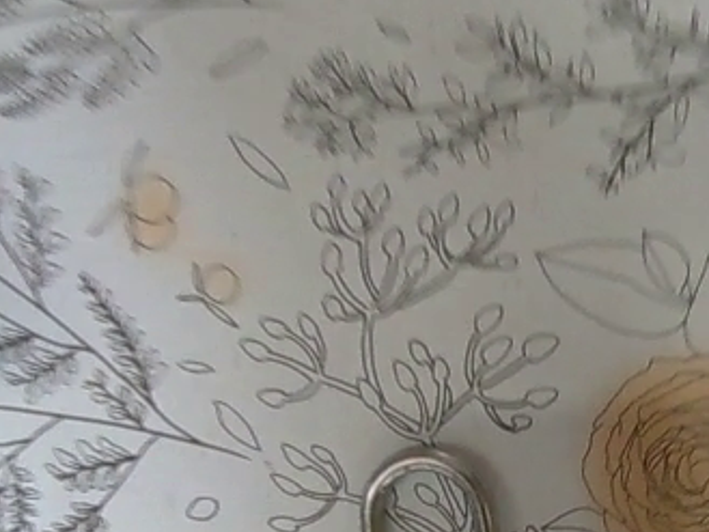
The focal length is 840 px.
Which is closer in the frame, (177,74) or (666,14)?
(666,14)

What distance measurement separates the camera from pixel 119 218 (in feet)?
0.526

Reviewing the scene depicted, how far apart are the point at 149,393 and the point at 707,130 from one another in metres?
0.108

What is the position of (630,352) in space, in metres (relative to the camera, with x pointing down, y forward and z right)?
(0.014, 0.134, 0.045)

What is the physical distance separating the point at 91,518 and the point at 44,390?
26 millimetres

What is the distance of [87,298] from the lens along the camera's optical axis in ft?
0.532

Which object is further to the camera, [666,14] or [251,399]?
[251,399]

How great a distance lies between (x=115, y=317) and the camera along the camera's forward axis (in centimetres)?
16.1

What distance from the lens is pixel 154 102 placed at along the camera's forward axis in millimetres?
158

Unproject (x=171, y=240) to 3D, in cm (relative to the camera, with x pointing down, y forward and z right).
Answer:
(-0.5, 15.7, -3.3)

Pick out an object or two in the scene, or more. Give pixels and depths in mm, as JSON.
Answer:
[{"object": "thin silvery shackle", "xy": [427, 457], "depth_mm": 141}]

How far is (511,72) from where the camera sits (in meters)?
0.140

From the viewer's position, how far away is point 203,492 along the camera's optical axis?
15.6 centimetres

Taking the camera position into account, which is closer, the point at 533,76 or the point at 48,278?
the point at 533,76

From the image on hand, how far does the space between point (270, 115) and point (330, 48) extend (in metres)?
0.016

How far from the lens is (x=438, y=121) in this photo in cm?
14.3

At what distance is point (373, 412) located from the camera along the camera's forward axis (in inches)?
5.78

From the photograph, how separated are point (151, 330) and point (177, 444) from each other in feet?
0.071
